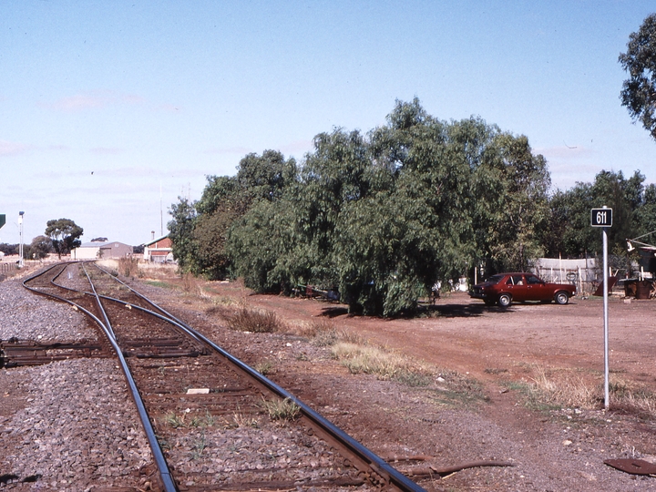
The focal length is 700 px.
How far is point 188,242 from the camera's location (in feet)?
236

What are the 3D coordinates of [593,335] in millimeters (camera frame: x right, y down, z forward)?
(7670, 2591, 20079)

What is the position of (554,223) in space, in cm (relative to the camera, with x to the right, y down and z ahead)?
(2064, -204, 6339)

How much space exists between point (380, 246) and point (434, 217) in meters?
2.28

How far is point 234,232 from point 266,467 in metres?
42.2

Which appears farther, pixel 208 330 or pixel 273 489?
pixel 208 330

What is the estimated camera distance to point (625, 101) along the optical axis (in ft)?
129

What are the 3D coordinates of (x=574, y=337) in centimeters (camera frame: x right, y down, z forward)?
(699, 260, 1972)

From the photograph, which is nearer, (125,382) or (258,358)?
(125,382)

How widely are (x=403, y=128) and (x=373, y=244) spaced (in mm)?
5590

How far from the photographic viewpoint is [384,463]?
6.31 m

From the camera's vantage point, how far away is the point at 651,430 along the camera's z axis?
863 cm

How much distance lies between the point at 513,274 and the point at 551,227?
31.9 meters

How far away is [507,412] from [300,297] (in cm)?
3080

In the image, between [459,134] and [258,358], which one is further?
[459,134]

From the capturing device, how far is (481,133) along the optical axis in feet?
97.7

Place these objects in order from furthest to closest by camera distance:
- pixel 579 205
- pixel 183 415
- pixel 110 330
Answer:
pixel 579 205 > pixel 110 330 > pixel 183 415

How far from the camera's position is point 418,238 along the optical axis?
2402 centimetres

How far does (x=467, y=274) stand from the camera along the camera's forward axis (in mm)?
28275

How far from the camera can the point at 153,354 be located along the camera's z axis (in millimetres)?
14319

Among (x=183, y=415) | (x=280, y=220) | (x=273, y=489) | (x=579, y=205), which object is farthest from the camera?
(x=579, y=205)

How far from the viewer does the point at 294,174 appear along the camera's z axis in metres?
29.3

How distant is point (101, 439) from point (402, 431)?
11.1ft
